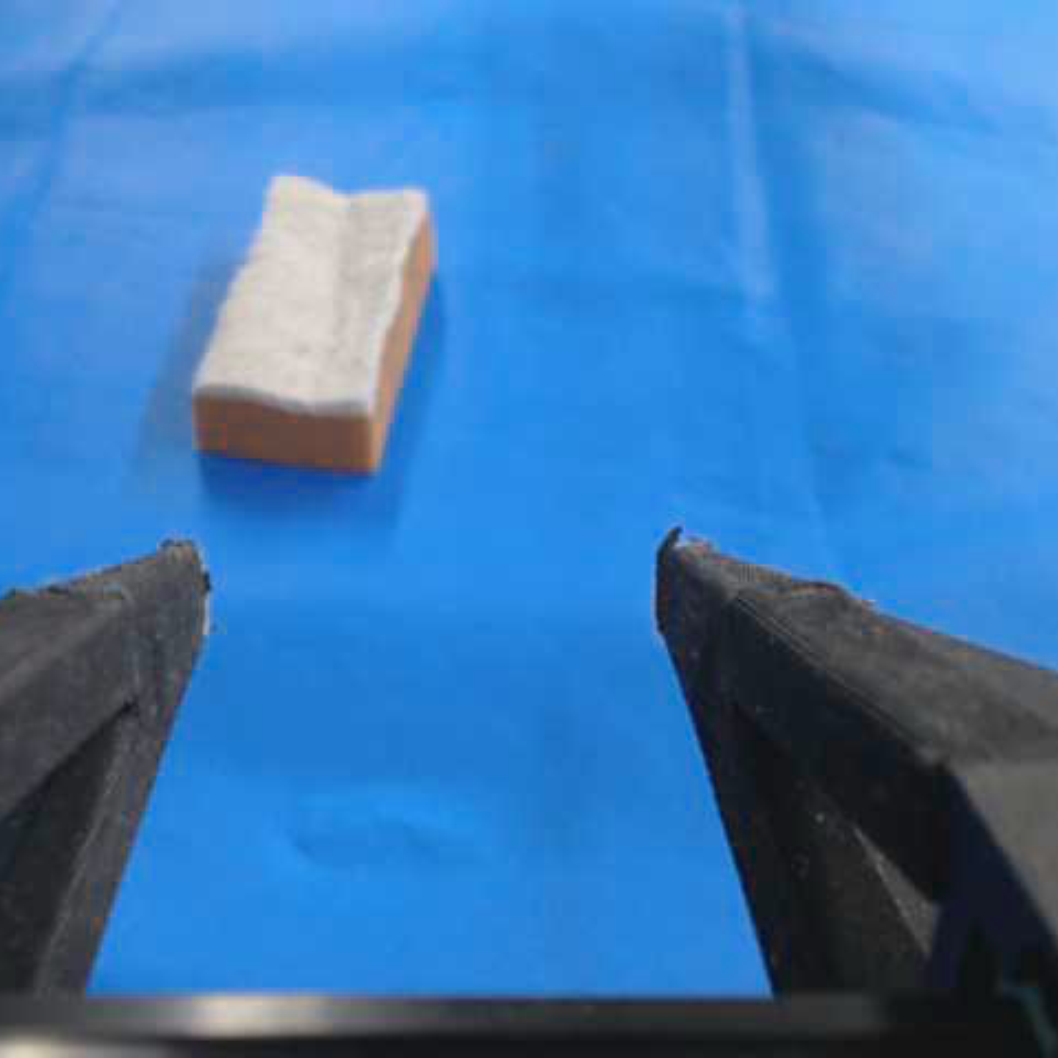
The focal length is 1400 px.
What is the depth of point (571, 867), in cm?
33.6
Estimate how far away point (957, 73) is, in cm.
58.9
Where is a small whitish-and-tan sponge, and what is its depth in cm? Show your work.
Position in the image: (303, 364)
Edge pixels: (228, 298), (408, 347)
Span in pixels = sqrt((408 - 228)^2 + (347 - 298)^2) = 187 px
Real span ≈ 5.9 cm
Distance = focal length * real span / span in pixels = 1400 * 5.9 / 187 = 44.2 cm
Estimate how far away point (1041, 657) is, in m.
0.379
